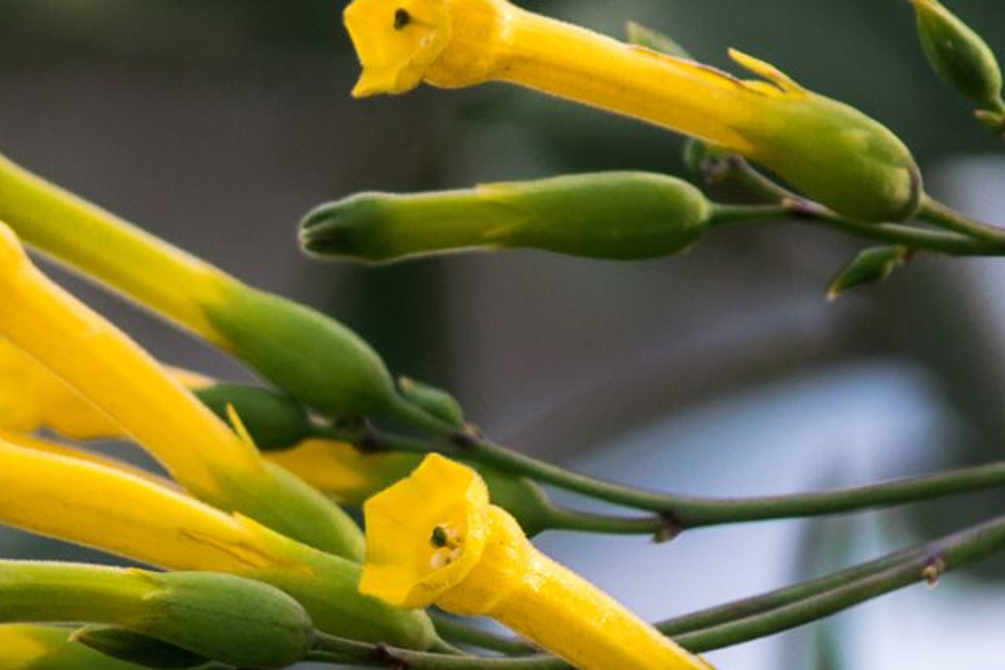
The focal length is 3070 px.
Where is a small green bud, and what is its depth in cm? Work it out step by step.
Position in the image: (518, 218)
Opposite edges: (302, 230), (709, 209)
Size in the image = √((709 - 302)² + (230 - 209)²) = 408 px
Actual size ≈ 2.6 cm
Depth = focal length · actual size / size in the image = 3070 · 2.6 / 408 = 19.6 cm
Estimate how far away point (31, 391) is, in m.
0.20
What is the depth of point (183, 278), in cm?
20.7
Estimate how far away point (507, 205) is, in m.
0.20
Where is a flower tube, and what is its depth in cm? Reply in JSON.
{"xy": [77, 507], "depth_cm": 18.5}
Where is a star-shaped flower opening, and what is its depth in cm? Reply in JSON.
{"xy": [425, 532], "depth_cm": 16.8}
